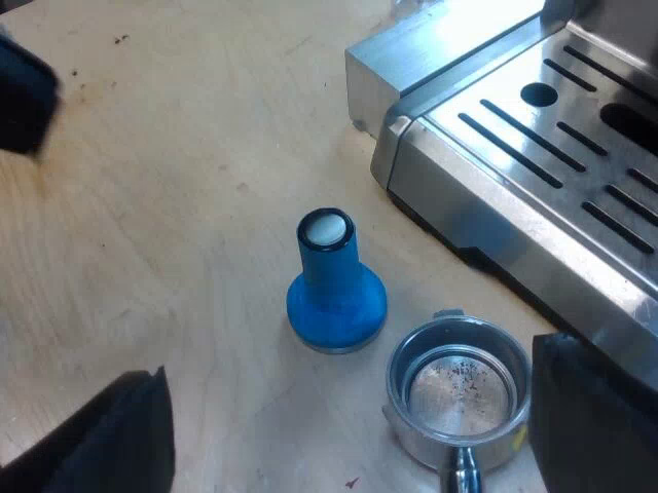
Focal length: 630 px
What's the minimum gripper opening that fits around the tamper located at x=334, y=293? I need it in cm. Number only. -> 4.4
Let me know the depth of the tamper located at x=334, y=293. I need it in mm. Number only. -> 287
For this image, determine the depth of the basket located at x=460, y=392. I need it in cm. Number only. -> 27.7
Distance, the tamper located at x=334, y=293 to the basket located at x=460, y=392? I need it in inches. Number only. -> 2.8
